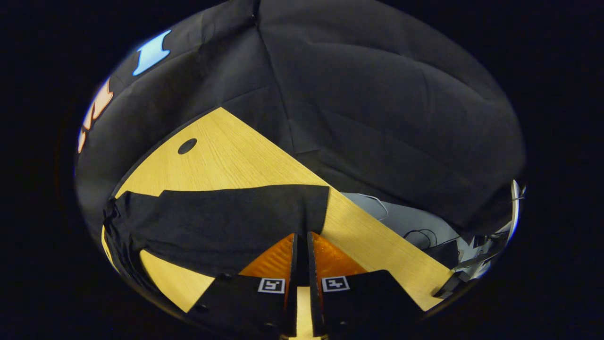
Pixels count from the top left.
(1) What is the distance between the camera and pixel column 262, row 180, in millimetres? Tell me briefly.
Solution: Pixel column 262, row 180 appears at a camera distance of 193 mm.
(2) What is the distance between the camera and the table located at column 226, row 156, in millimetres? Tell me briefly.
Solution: The table located at column 226, row 156 appears at a camera distance of 234 mm.
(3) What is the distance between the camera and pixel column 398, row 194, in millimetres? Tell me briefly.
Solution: Pixel column 398, row 194 appears at a camera distance of 728 mm.
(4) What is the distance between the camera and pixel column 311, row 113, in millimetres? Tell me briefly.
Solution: Pixel column 311, row 113 appears at a camera distance of 706 mm.
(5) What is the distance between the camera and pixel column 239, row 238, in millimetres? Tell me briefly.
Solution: Pixel column 239, row 238 appears at a camera distance of 146 mm.
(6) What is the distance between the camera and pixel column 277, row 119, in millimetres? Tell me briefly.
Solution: Pixel column 277, row 119 appears at a camera distance of 855 mm.
